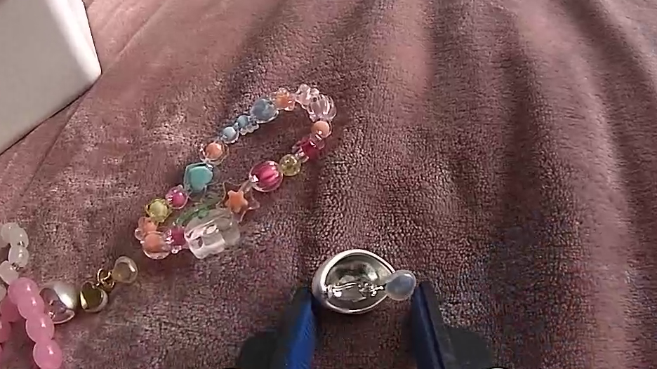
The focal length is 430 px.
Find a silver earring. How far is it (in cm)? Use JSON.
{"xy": [356, 292], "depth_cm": 12.0}
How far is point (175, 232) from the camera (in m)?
0.145
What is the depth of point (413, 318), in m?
0.107
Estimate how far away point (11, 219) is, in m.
0.165
